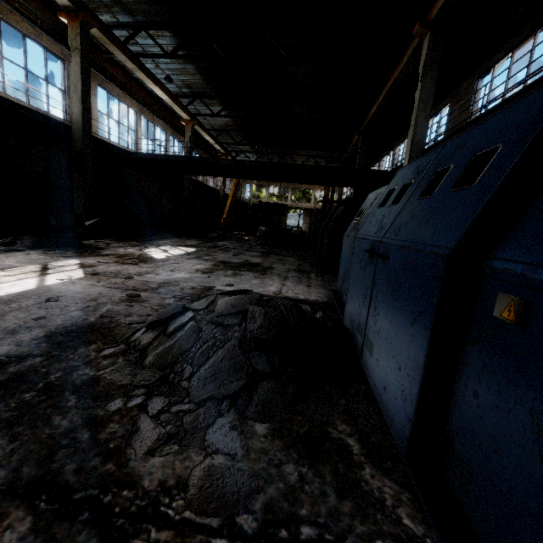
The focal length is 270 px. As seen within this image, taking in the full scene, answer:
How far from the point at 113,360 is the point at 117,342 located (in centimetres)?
28

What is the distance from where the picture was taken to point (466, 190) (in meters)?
1.35

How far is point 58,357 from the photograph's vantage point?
201cm

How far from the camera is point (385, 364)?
177 cm

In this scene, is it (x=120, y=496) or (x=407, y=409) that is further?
(x=407, y=409)

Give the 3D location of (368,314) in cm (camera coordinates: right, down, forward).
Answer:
(82, 36, 229)

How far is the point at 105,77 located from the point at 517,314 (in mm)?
20369

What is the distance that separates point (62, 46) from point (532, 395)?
734 inches

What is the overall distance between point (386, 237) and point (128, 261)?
5558 mm

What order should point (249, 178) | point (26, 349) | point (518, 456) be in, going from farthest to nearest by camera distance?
point (249, 178)
point (26, 349)
point (518, 456)

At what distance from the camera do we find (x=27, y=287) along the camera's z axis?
3.57 meters

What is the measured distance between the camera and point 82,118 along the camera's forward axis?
33.6ft

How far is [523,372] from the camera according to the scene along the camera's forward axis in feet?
2.81

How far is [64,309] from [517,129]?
3.91m

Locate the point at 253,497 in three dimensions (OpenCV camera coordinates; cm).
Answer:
(-8, 94, 112)

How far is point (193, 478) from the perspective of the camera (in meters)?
1.18

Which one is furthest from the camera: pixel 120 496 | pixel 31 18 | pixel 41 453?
pixel 31 18

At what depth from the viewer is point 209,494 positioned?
1.12m

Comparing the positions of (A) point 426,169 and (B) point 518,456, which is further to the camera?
(A) point 426,169

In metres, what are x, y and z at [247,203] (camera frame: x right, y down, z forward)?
(-3.99, -11.28, 44.84)

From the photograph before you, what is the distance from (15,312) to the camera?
273 cm

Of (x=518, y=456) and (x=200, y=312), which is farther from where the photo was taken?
(x=200, y=312)

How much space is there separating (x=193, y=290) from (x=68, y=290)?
1.59m
